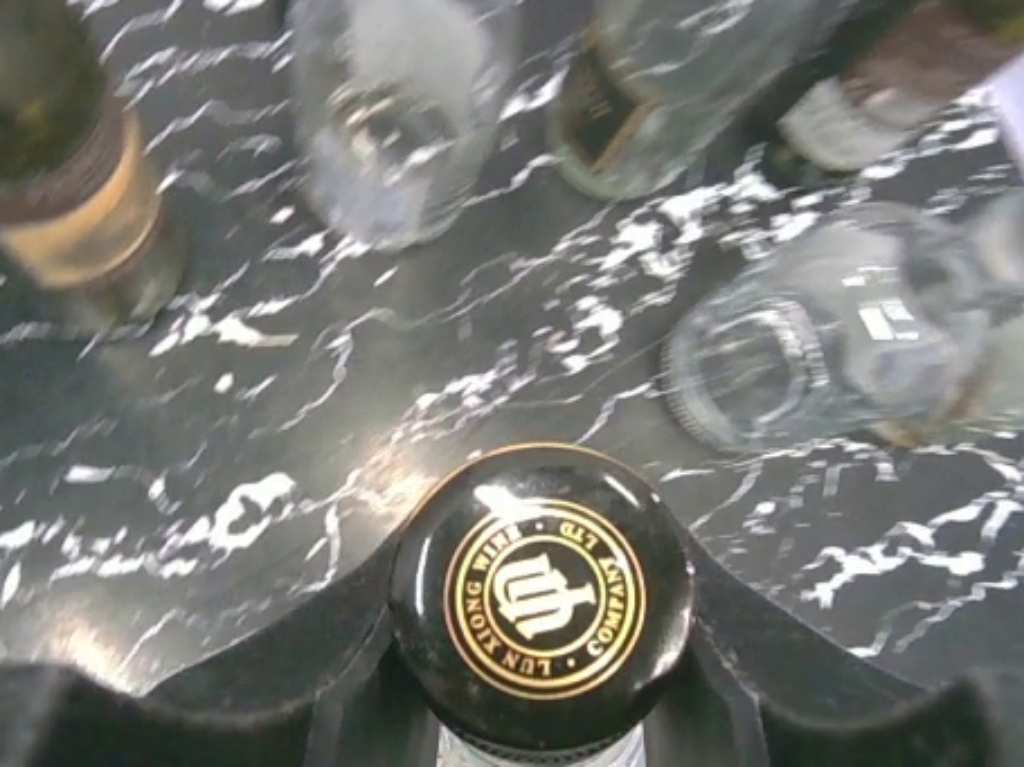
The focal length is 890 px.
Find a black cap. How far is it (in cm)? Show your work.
Pixel: (541, 606)
Opposite edges: (542, 446), (542, 761)
Size in the image = 761 - 446 = 315 px
Actual size ≈ 3.4 cm
Distance from the camera = focal length · actual size / size in the image = 890 · 3.4 / 315 = 9.6 cm
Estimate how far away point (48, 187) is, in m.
0.259
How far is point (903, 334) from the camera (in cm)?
34.2
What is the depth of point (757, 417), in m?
0.425
